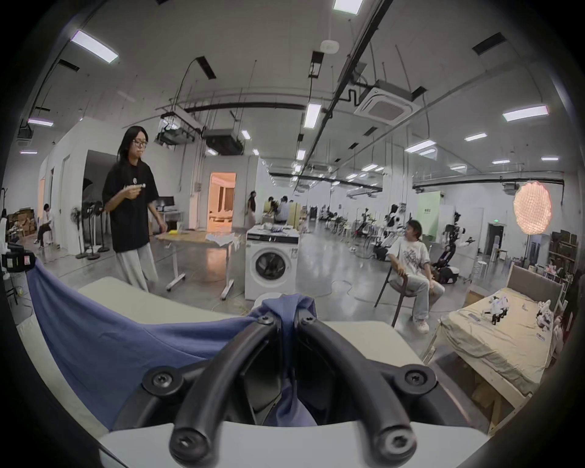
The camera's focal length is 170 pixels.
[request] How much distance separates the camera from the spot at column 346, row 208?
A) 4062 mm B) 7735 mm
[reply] B
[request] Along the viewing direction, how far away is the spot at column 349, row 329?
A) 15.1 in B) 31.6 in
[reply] B
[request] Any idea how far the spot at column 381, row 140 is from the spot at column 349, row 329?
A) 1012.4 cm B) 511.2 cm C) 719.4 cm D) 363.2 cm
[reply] C
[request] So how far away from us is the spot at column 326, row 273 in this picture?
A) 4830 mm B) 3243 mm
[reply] B
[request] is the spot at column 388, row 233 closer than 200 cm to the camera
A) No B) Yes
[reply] A
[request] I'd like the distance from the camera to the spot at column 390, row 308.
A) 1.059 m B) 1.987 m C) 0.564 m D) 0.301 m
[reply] B
